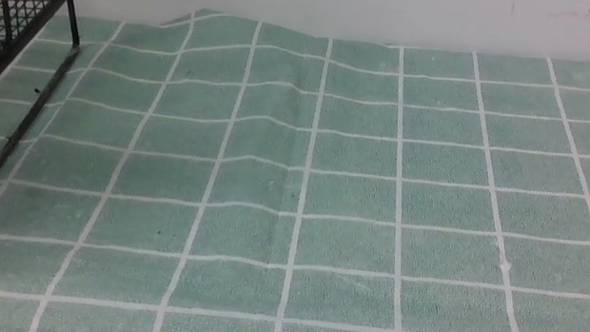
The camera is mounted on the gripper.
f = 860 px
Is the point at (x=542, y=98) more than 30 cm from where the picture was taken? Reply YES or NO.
YES.
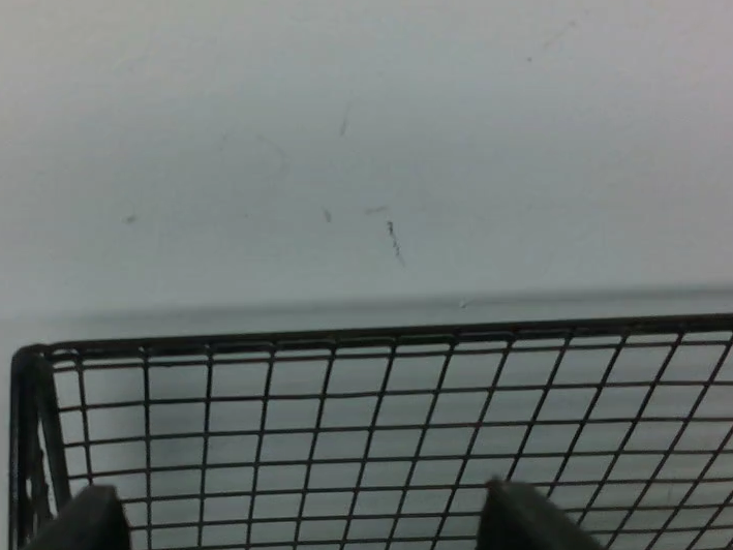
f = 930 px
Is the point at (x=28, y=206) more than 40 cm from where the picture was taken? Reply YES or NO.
NO.
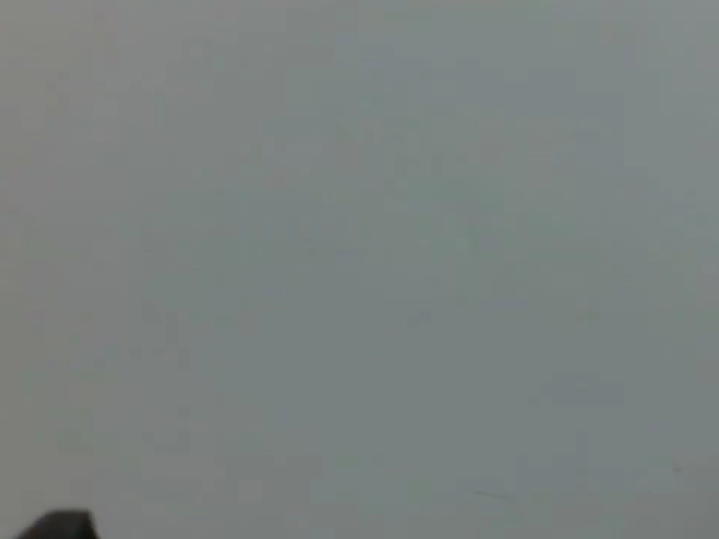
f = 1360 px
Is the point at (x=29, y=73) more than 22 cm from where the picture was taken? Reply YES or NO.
YES.
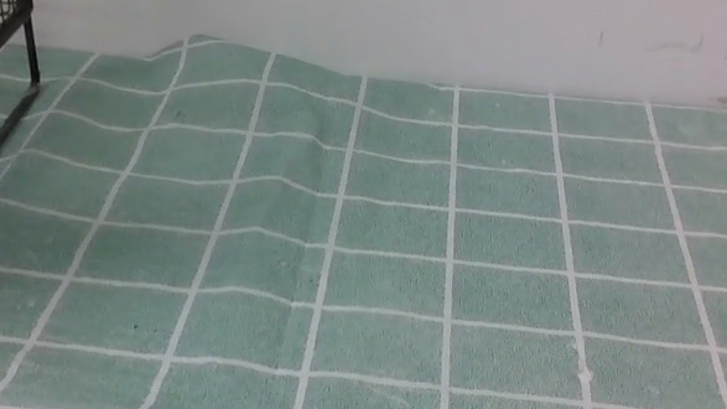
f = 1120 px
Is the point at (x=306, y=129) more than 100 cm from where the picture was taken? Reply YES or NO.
NO.
